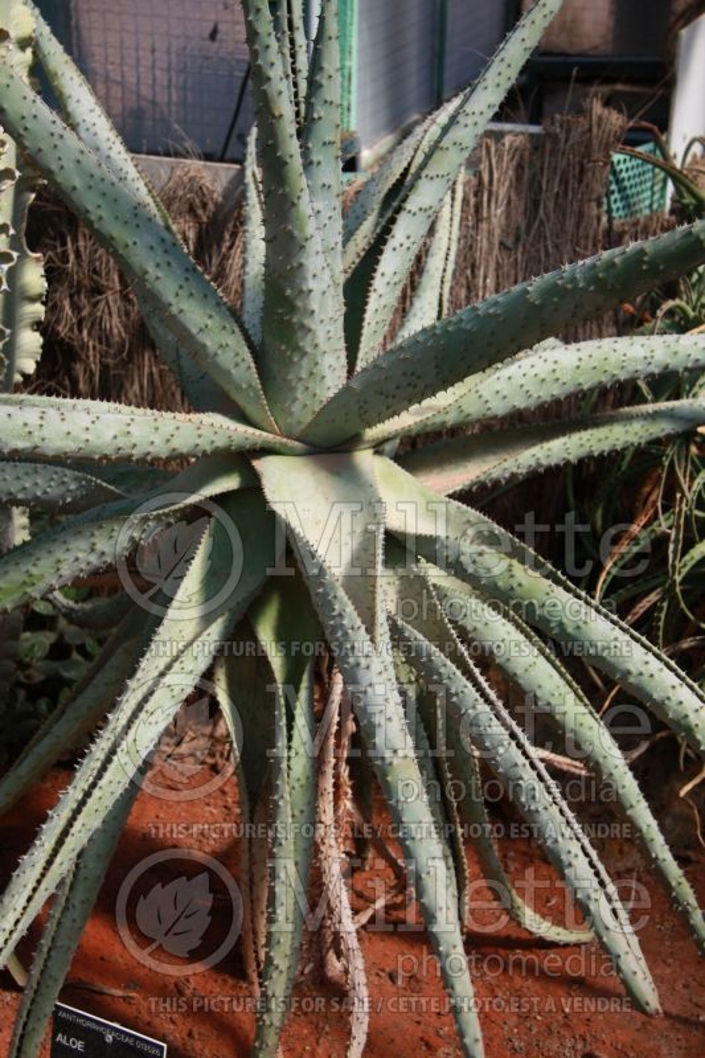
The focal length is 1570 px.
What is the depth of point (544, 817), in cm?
197.6
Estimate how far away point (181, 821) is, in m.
2.83
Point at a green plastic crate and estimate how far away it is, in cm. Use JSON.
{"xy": [636, 185], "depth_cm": 370.4}
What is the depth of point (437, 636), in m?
2.10
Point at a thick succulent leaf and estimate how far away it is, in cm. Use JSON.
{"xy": [136, 187], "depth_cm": 224.4}
